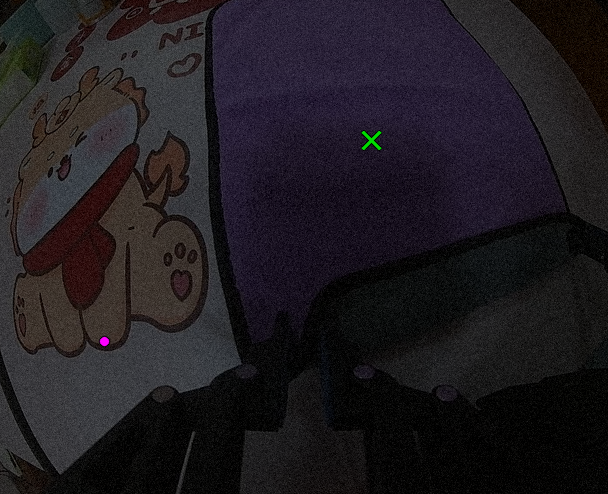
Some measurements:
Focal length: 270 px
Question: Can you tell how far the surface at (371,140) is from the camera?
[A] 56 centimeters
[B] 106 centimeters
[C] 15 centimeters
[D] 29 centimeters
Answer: C

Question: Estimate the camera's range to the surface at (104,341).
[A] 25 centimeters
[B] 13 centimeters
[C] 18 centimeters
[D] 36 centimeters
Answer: B

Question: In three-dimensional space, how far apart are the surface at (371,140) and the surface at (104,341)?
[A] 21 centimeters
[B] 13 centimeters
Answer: A

